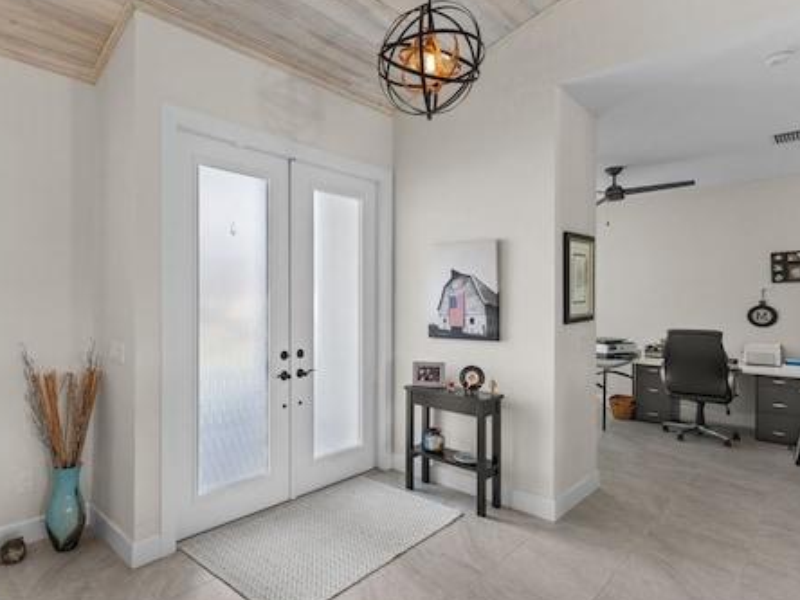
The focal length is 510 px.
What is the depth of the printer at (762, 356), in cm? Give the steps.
Endpoints: (741, 354), (783, 355)
Actual size ≈ 41.7 cm
Apparent size = √((783 − 741)² + (355 − 354)²) = 42 px
Distance from the camera = focal length × actual size ÷ apparent size = 510 × 41.7 ÷ 42 = 506.4 cm
